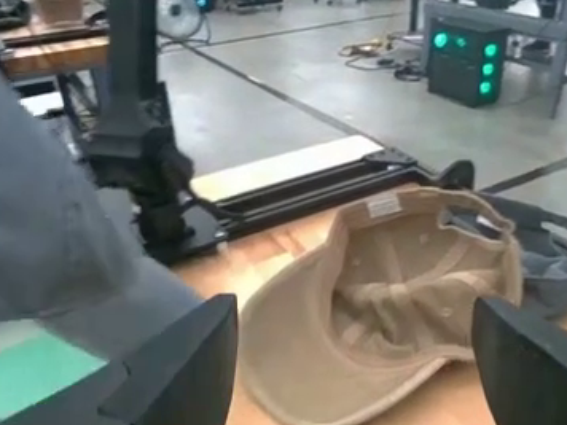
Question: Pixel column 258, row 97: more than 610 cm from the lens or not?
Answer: No.

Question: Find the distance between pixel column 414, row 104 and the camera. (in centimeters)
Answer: 334.4 cm.

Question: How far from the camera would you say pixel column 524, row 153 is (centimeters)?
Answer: 267.4 cm.

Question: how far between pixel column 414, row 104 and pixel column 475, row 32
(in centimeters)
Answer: 55.0 cm.

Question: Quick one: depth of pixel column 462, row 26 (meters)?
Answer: 3.122 m.

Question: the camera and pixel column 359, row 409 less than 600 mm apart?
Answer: Yes.

